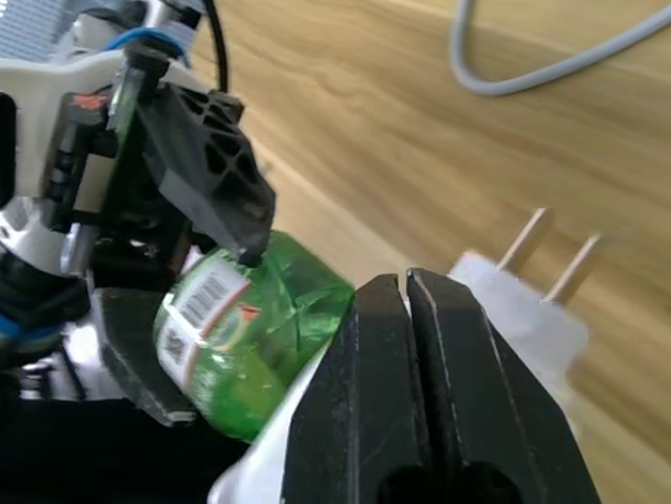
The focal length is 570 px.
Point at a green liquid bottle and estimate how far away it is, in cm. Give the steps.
Position in the image: (236, 329)
Endpoints: (188, 396), (302, 247)
Apparent size = sqrt((302 - 188)^2 + (396 - 247)^2) = 188 px
Actual size: about 5.0 cm
Distance from the camera = focal length * actual size / apparent size = 570 * 5.0 / 188 = 15.2 cm
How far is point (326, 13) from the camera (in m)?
0.44
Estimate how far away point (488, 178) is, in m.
0.30
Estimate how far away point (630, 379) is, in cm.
23.5
